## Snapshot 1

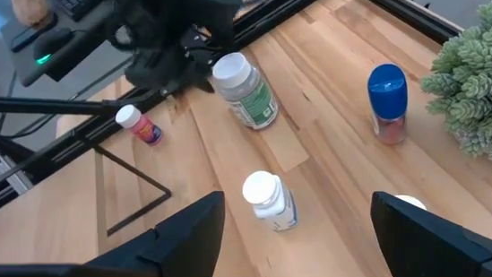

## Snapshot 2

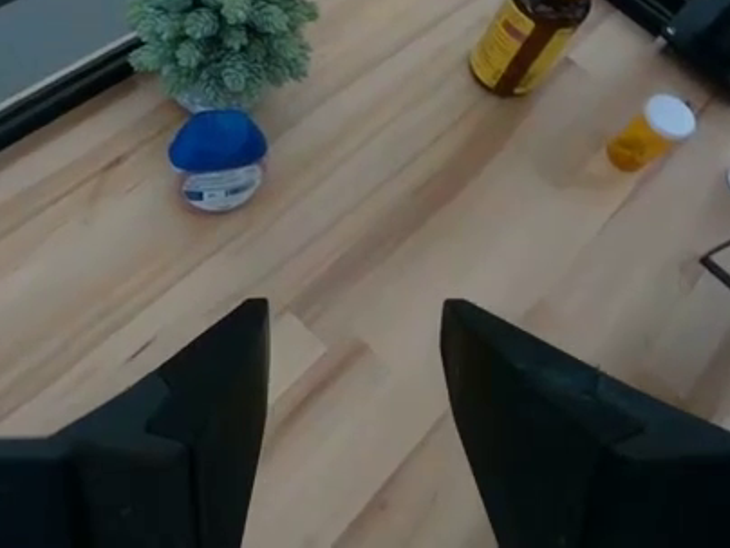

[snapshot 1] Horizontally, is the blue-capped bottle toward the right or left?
right
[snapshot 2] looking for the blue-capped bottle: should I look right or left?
left
